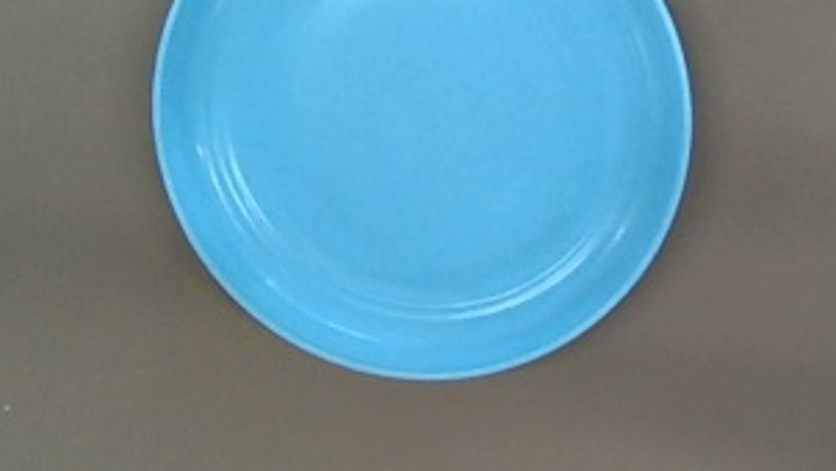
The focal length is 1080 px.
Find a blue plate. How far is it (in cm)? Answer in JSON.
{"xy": [422, 78], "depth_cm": 41.1}
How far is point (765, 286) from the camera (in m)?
0.43
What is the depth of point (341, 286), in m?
0.43
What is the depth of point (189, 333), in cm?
44.9
